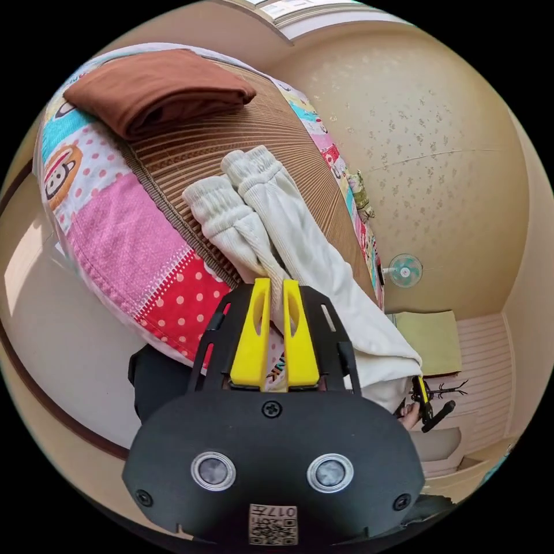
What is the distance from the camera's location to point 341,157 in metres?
1.09

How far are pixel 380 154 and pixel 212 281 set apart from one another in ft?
5.25

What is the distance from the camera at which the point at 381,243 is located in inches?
58.84

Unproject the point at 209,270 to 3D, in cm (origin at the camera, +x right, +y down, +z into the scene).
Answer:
(-7.6, -1.2, 16.8)

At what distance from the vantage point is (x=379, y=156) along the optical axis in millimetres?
949

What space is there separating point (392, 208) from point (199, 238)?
1.69 m

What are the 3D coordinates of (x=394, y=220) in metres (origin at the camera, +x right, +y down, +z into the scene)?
(1.122, -0.602, 1.270)

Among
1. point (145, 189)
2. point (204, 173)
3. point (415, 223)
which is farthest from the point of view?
point (415, 223)

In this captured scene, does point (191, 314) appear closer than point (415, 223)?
Yes

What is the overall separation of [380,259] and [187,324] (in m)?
1.96

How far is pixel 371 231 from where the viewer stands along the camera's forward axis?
1.45m

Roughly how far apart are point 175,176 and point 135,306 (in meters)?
0.14

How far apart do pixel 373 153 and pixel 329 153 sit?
1.837ft

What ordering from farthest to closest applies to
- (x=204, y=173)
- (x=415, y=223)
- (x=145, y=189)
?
(x=415, y=223) → (x=204, y=173) → (x=145, y=189)

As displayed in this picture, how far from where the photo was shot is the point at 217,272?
17.5 cm

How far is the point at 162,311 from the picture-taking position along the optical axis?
12.9 cm

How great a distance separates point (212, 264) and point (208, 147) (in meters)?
0.18

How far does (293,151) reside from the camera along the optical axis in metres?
0.40

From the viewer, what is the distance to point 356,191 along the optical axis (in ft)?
3.52

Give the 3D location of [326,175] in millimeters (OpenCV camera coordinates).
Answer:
(210, -468, 606)

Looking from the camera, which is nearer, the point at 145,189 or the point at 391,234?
the point at 145,189

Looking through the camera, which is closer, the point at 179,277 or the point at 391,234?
the point at 179,277

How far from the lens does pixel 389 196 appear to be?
1149mm
